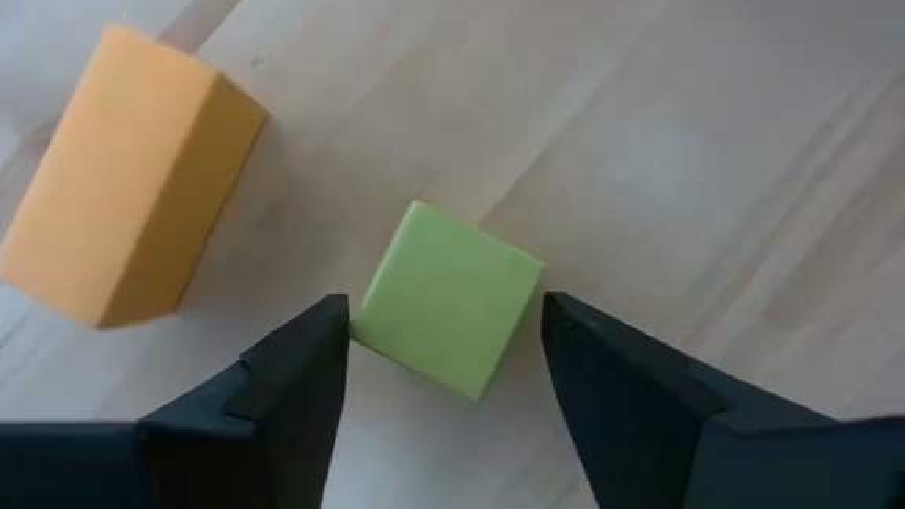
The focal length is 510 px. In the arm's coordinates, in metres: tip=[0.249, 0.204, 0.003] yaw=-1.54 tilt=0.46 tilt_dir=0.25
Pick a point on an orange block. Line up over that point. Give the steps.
Orange block: at (145, 156)
Spot straight below the gripper: (453, 319)
Error right in the picture ≈ -0.063 m
Error up in the picture ≈ 0.035 m
Picture right, in the arm's axes = (cos(yaw), sin(yaw)) = (cos(-1.54), sin(-1.54)) = (0.031, -1.000)
Picture up, in the arm's axes = (-sin(yaw), cos(yaw)) = (1.000, 0.031)
Move = error right × picture right + error up × picture up = -0.063 × (0.031, -1.000) + 0.035 × (1.000, 0.031) = (0.033, 0.064) m
New position = tip + move = (0.249, 0.204) + (0.033, 0.064) = (0.282, 0.268) m
Length of the move = √(0.033² + 0.064²) = 0.072 m
Lined up already (within 0.02 m)? 0.072 ≥ 0.02, so no
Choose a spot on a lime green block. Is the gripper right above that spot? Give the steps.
Lime green block: at (456, 280)
Spot straight below the gripper: (453, 319)
Error right in the picture ≈ 0.001 m
Error up in the picture ≈ 0.009 m
Picture right, in the arm's axes = (cos(yaw), sin(yaw)) = (cos(-1.54), sin(-1.54)) = (0.031, -1.000)
Picture up, in the arm's axes = (-sin(yaw), cos(yaw)) = (1.000, 0.031)
Move = error right × picture right + error up × picture up = 0.001 × (0.031, -1.000) + 0.009 × (1.000, 0.031) = (0.009, -0.001) m
New position = tip + move = (0.249, 0.204) + (0.009, -0.001) = (0.258, 0.203) m
Length of the move = √(0.009² + (-0.001)²) = 0.009 m
Lined up (within 0.02 m)? 0.009 < 0.02, so yes
